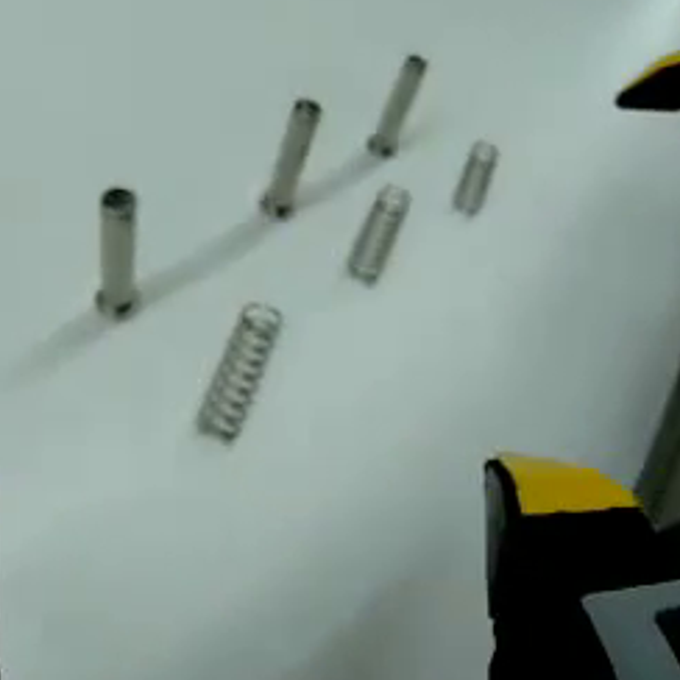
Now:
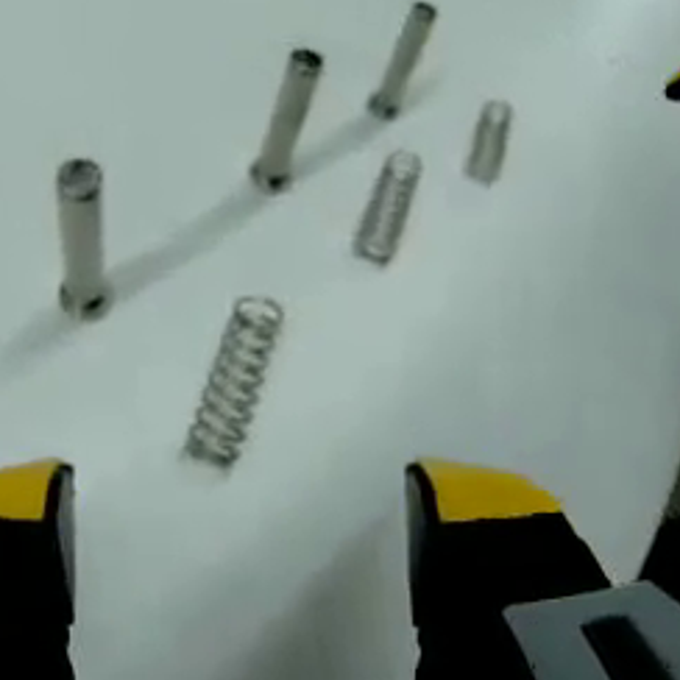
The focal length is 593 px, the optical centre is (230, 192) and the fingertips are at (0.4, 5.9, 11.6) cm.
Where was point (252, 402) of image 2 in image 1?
[254, 390]
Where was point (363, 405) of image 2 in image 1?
[353, 401]
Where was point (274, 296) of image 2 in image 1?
[275, 304]
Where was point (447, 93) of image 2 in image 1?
[438, 135]
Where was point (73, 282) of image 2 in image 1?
[109, 289]
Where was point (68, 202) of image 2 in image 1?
[109, 220]
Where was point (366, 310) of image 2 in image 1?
[356, 320]
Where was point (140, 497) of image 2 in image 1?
[157, 467]
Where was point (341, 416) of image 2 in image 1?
[330, 407]
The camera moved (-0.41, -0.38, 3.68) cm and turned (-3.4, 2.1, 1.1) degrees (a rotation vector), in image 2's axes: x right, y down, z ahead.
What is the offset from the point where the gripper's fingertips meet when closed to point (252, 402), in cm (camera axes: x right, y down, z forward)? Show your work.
Match in image 1: (254, 390)
Lens distortion: small
Corrected for the turn = (254, 390) rotated by (3.4, -2.1, -1.1) degrees = (235, 351)
Shift in y = 351 − 402 = -51 px
Pixels from centre = 351 − 192 = 159 px
Depth = (focal length × move down − pixels from centre × move ahead) ÷ shift = (593 × (-0.38) − 159 × 3.68) ÷ (-51) = (-225.34 − 585.12) ÷ (-51) = -810.46 ÷ (-51) = 15.9 cm
Right of the camera ≈ 0.6 cm
Down from the camera ≈ 5.9 cm
From the fingertips = (right, down, depth) − fingertips = (0.6, 5.9, 15.9) − (0.4, 5.9, 11.6) = (0.2, 0.0, 4.3) cm
Would closing now pinch that exact spot? no
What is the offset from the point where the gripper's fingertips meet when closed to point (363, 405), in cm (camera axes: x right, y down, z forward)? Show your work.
Match in image 1: (353, 401)
Lens distortion: noticeable, but triangulation still works here
Corrected for the turn = (353, 401) rotated by (3.4, -2.1, -1.1) degrees = (332, 359)
Shift in y = 359 − 405 = -46 px
Pixels from centre = 359 − 192 = 167 px
Depth = (focal length × move down − pixels from centre × move ahead) ÷ shift = (593 × (-0.38) − 167 × 3.68) ÷ (-46) = (-225.34 − 614.56) ÷ (-46) = -839.9 ÷ (-46) = 18.3 cm
Right of the camera ≈ 4.4 cm
Down from the camera ≈ 7.0 cm
From the fingertips = (right, down, depth) − fingertips = (4.4, 7.0, 18.3) − (0.4, 5.9, 11.6) = (4.0, 1.1, 6.7) cm
Would closing now pinch that exact spot? no
